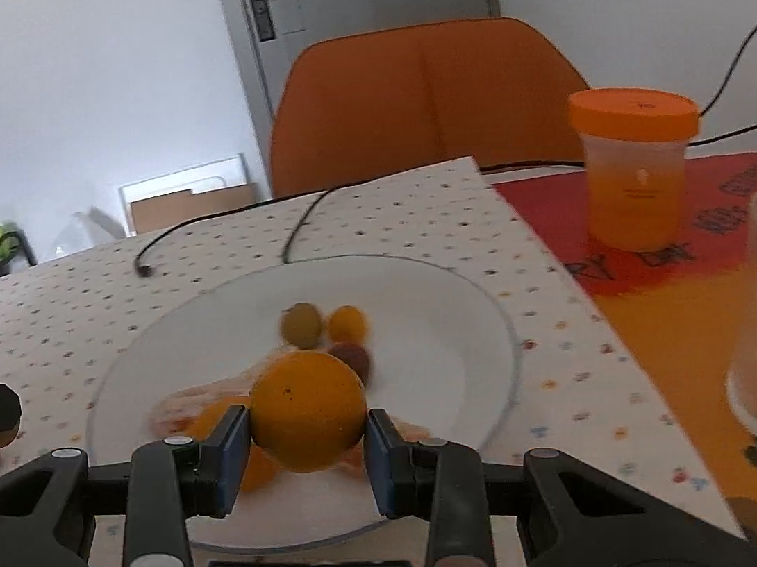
After a quarter turn clockwise, is the frosted plastic cup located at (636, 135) above or below the orange located at (308, 411)?
Answer:
below
Compared with the frosted plastic cup, which side edge of the frame is the orange located at (308, 411) closer to, right or left?
Answer:
left
Which of the orange located at (308, 411) or the frosted plastic cup sits with a smaller gap to the image's lower border?
Answer:
the orange
